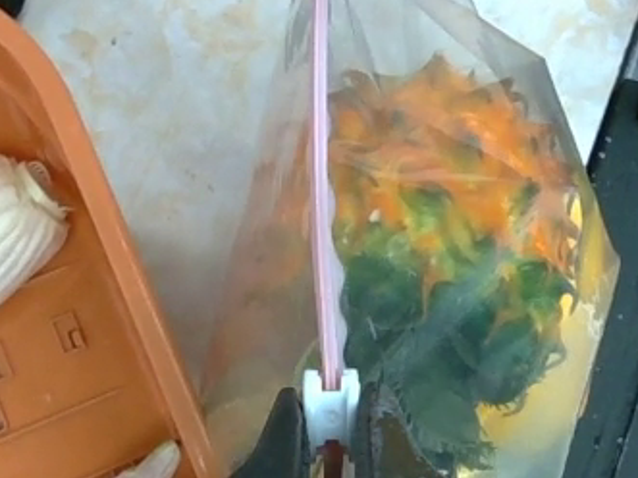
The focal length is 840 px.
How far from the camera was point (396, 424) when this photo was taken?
12.1 cm

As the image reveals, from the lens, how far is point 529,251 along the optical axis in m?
0.218

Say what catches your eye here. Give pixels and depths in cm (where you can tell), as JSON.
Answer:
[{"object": "white slider", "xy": [328, 398], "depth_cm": 13.2}, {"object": "pinkish zipper", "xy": [320, 124]}]

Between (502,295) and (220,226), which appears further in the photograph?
(220,226)

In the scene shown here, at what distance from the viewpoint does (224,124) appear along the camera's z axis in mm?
448

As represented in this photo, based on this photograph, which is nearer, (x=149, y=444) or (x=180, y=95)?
(x=149, y=444)

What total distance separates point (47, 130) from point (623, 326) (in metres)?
0.303

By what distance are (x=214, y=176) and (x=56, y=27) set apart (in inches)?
4.56

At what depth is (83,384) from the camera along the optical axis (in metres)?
0.391

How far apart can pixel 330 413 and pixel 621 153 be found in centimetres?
37.9

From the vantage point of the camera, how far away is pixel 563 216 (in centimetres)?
22.9

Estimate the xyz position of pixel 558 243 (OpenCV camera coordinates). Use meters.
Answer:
(0.065, 0.001, 0.224)

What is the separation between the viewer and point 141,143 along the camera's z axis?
441mm

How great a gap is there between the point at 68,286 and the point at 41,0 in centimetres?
16.2

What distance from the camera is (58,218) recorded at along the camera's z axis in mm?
371

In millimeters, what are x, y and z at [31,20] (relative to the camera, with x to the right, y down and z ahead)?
(-151, -115, 451)

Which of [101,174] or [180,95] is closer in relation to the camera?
[101,174]

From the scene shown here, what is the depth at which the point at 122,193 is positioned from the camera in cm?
43.4
